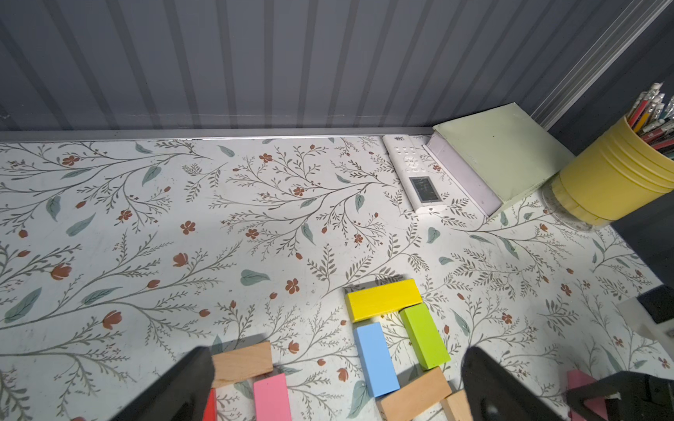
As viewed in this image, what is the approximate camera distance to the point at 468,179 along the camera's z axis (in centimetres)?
44.8

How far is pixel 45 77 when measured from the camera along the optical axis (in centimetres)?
32.6

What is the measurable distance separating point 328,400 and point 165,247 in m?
0.232

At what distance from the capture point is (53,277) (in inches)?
10.15

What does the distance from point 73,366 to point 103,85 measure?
0.321 meters

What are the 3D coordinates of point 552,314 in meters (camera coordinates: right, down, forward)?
(0.295, 0.134, 0.362)

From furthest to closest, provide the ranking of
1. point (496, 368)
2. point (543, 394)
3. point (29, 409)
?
1. point (543, 394)
2. point (29, 409)
3. point (496, 368)

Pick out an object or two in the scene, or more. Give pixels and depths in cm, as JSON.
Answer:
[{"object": "yellow block", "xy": [384, 305], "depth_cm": 30.3}]

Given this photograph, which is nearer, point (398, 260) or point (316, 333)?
point (316, 333)

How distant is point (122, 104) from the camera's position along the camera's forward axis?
37.7 cm

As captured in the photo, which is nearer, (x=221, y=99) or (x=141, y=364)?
(x=141, y=364)

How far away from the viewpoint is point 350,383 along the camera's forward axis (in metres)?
0.265

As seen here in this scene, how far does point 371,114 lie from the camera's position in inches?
20.36

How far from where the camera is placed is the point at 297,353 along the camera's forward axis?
10.61 inches

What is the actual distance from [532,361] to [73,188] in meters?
0.583

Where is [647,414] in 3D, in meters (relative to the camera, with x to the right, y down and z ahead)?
(0.265, 0.163, 0.226)

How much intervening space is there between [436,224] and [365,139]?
0.189 m

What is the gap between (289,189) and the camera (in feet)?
1.251
